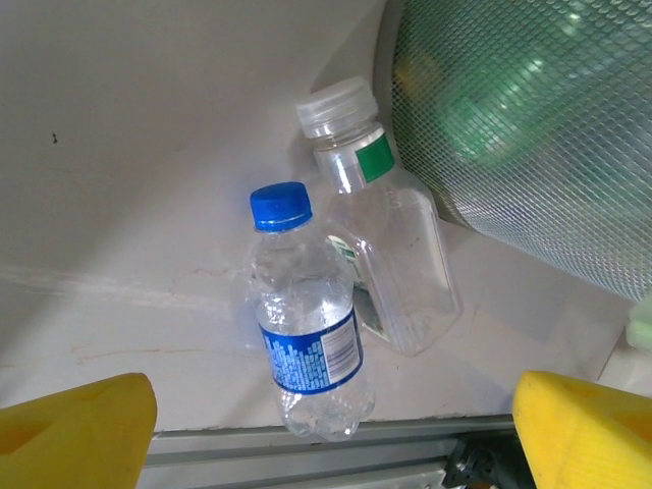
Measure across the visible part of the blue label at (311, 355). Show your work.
Actual span ≈ 5.3 cm
Endpoints: (271, 364), (361, 345)
Span in the image = √((361 − 271)² + (364 − 345)²) = 92 px
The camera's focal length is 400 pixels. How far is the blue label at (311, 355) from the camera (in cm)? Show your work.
Depth = focal length × actual span ÷ span in the image = 400 × 5.3 ÷ 92 = 23.0 cm
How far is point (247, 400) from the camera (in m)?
0.269
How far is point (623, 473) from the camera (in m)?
0.060
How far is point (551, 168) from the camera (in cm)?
17.2
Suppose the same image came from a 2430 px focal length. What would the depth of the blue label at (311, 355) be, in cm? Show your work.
Depth = focal length × actual span ÷ span in the image = 2430 × 5.3 ÷ 92 = 140.0 cm
